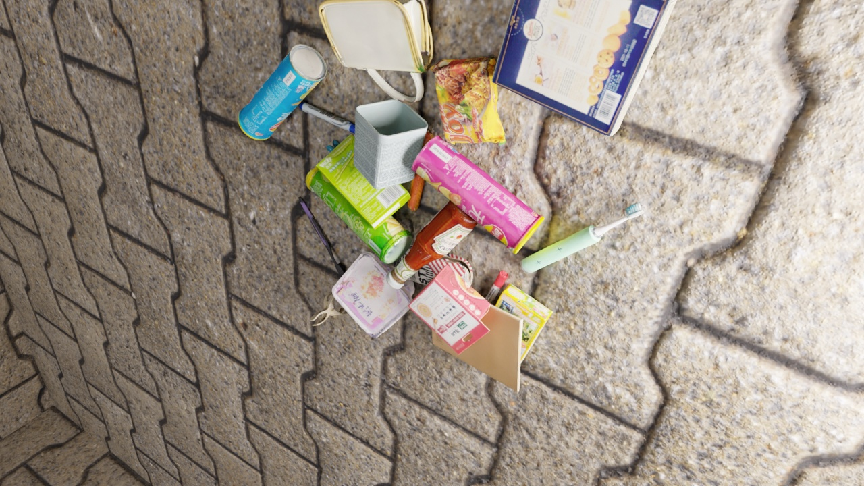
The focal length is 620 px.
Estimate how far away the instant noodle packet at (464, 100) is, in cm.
90.9
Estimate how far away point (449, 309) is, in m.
1.046
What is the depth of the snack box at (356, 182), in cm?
106.3
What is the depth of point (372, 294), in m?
1.178
